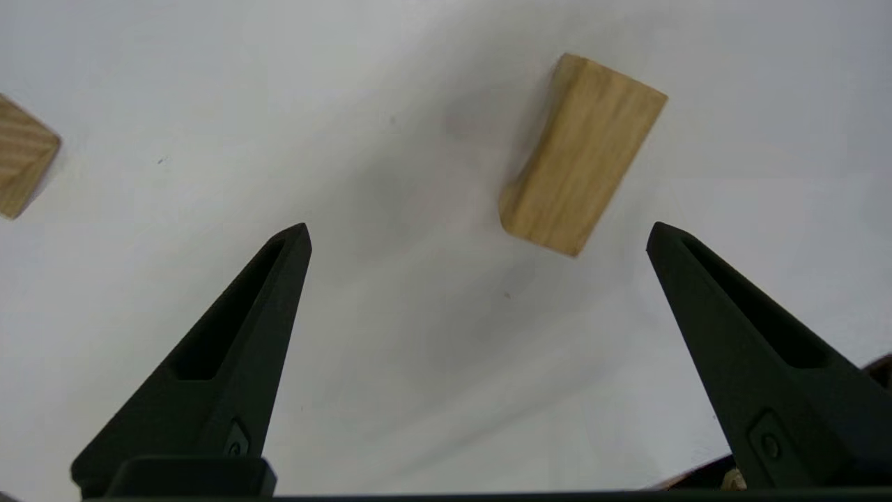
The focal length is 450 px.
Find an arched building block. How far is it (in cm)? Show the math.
Pixel: (580, 156)
Edge pixels: (540, 245), (616, 71)
Size in pixels = sqrt((616 - 540)^2 + (245 - 71)^2) = 190 px
Actual size ≈ 5.9 cm
Distance from the camera = focal length * actual size / size in pixels = 450 * 5.9 / 190 = 14.0 cm
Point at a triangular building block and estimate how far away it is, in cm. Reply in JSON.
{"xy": [22, 166], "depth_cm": 17.0}
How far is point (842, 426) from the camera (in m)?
0.065
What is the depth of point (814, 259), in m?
0.193
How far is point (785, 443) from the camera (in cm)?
7.4
